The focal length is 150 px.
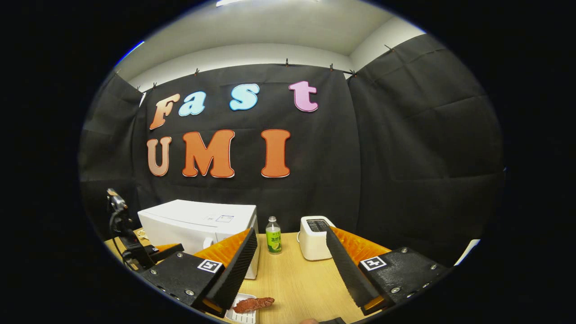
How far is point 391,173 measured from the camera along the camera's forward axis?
669 millimetres

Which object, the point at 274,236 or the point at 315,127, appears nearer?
the point at 274,236

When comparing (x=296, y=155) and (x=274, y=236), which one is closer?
(x=274, y=236)

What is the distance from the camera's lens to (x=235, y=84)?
2.588 ft

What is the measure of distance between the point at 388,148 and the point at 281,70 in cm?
94.5

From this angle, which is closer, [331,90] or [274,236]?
[274,236]

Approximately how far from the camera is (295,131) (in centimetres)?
83.2

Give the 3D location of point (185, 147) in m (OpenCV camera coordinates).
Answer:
(-0.664, -0.130, 0.735)

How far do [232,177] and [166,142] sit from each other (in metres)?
0.570

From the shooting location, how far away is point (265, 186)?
31.25 inches

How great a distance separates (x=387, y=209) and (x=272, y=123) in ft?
2.915

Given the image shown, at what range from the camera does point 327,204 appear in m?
0.833

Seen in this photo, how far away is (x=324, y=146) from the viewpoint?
2.782ft

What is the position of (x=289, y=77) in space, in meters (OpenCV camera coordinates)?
(0.000, -0.708, 0.850)

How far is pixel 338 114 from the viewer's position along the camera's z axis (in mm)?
875

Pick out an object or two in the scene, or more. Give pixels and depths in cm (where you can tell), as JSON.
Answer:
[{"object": "green-labelled bottle", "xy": [272, 236], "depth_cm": 50.0}, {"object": "small white tray", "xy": [243, 315]}]

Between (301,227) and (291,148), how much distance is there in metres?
0.489

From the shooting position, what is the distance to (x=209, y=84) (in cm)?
75.9
